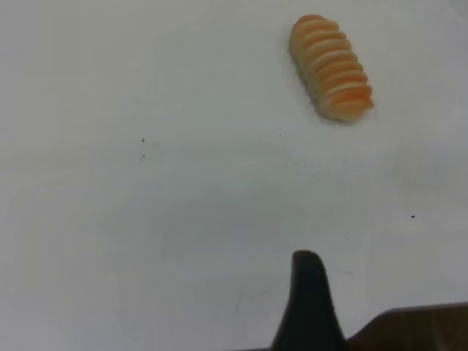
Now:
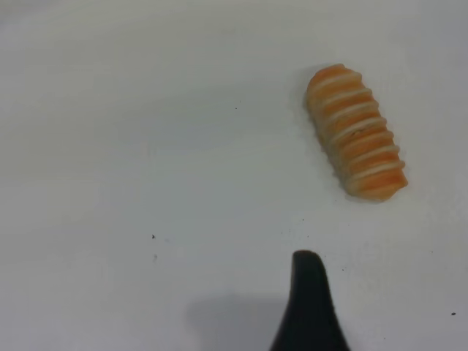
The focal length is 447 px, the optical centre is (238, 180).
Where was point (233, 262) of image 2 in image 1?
[215, 166]
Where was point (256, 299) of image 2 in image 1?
[233, 195]
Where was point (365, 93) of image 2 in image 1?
[339, 34]
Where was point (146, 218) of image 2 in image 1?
[139, 127]
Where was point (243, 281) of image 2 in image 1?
[222, 181]
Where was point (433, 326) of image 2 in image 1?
[395, 224]
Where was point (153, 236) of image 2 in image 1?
[144, 141]
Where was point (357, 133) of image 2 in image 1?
[330, 60]
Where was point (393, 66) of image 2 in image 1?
[365, 26]
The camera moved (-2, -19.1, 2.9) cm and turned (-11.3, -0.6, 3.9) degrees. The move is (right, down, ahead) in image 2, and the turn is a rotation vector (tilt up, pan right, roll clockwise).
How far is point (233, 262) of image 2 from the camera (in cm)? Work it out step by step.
Same point in image 1: (215, 166)
Lens distortion: small
Corrected for the turn = (215, 166) rotated by (11.3, 0.6, -3.9) degrees = (215, 78)
Shift in y = 78 − 262 = -184 px
Pixels from centre = 78 − 180 = -102 px
Depth = (focal length × move down − pixels from centre × move ahead) / shift = (447 × (-19.1) − (-102) × 2.9) / (-184) = (-8537.7 − (-295.8)) / (-184) = -8241.9 / (-184) = 44.8 cm
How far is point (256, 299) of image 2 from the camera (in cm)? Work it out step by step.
Same point in image 1: (233, 195)
Lens distortion: small
Corrected for the turn = (233, 195) rotated by (11.3, 0.6, -3.9) degrees = (236, 106)
Shift in y = 106 − 299 = -193 px
Pixels from centre = 106 − 180 = -74 px
Depth = (focal length × move down − pixels from centre × move ahead) / shift = (447 × (-19.1) − (-74) × 2.9) / (-193) = (-8537.7 − (-214.6)) / (-193) = -8323.1 / (-193) = 43.1 cm
